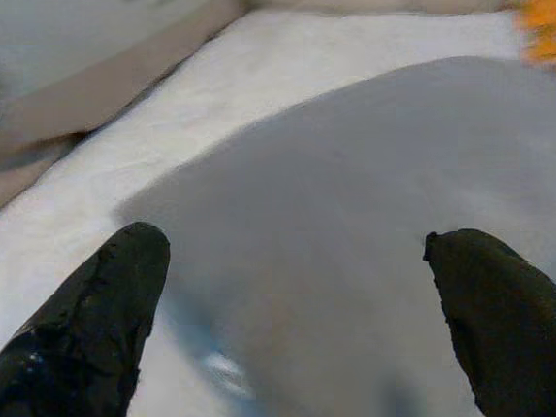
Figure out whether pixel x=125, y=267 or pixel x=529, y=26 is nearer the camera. pixel x=125, y=267
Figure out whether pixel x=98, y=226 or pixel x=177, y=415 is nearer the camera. pixel x=177, y=415
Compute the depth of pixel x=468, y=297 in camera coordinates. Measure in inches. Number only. 3.4
